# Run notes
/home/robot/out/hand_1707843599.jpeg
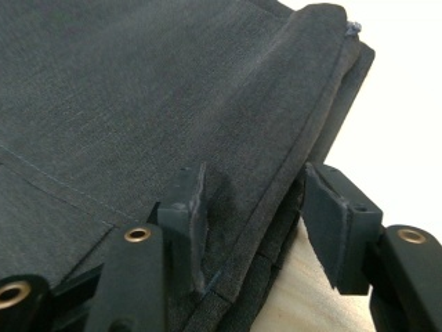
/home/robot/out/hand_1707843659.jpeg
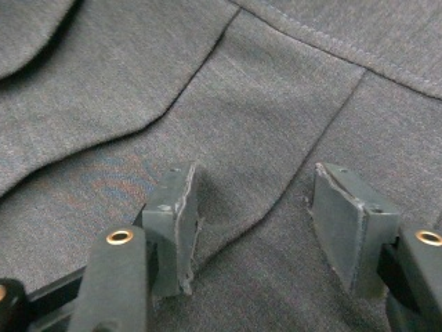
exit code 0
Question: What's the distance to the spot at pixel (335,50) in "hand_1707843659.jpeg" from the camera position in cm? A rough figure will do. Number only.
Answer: 14

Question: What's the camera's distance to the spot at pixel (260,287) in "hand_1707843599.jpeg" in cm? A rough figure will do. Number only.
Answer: 9

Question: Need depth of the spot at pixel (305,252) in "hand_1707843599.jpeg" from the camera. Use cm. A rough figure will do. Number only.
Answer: 10

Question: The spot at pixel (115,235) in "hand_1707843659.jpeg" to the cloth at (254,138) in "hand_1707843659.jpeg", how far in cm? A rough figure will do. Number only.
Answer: 7

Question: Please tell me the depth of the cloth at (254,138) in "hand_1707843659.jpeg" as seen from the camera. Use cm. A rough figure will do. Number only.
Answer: 13

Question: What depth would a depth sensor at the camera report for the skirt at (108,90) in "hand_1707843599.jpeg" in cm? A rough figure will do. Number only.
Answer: 12

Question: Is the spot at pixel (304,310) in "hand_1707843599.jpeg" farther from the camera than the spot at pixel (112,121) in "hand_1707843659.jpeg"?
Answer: No.

